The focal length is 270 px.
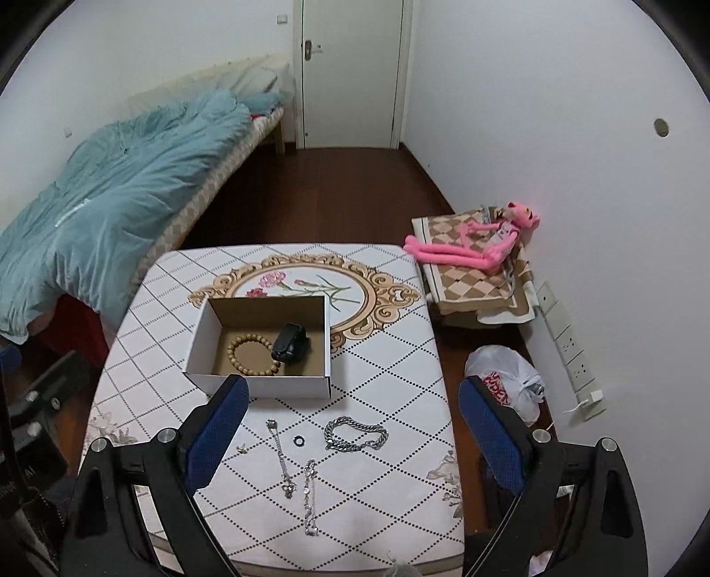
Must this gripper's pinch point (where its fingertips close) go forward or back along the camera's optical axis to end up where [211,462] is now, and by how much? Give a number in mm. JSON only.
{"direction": "back", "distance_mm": 59}

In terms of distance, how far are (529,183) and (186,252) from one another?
103.5 cm

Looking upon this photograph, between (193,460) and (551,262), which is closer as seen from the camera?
(193,460)

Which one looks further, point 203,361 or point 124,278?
point 124,278

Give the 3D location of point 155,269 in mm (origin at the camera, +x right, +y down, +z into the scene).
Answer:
(-440, -73, 492)

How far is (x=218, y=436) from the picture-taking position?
0.08 m

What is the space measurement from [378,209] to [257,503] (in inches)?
58.91

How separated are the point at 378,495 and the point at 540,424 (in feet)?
2.38

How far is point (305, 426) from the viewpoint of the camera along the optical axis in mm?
317

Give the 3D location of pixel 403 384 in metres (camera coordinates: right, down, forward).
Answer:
(0.069, 0.113, 0.360)

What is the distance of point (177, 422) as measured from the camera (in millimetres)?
298

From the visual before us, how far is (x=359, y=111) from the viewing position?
1958 millimetres

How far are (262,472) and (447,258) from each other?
0.81m

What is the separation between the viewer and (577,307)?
571mm

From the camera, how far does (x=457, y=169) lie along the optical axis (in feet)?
4.16

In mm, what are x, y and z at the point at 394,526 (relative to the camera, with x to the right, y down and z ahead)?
(48, 260, 235)

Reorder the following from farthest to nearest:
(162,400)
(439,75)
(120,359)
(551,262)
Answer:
(439,75) > (551,262) > (120,359) > (162,400)

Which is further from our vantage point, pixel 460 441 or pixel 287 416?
pixel 460 441

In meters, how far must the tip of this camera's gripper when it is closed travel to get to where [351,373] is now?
0.25

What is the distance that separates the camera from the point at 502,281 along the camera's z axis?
0.84 metres

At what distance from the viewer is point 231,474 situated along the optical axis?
0.27m

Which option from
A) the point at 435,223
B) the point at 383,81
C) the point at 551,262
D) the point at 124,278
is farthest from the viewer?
the point at 383,81

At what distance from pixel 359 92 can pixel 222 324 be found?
7.578ft

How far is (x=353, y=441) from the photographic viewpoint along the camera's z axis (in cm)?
30.8

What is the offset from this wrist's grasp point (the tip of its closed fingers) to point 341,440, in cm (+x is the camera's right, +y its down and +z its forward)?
(-1.5, 13.4, 17.8)

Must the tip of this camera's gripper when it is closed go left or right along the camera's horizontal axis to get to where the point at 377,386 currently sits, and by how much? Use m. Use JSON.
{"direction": "right", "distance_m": 0.032}

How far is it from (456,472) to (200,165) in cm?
99.6
